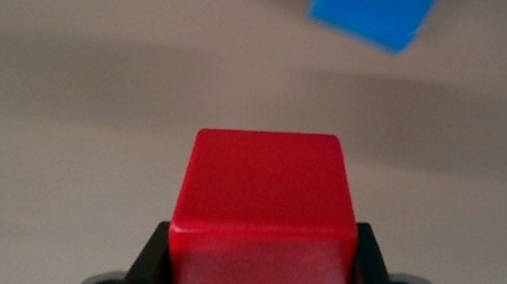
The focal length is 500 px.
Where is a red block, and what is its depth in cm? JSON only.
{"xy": [263, 224], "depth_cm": 13.3}
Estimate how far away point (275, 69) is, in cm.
29.5
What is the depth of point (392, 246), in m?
0.347
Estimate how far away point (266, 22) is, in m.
0.284
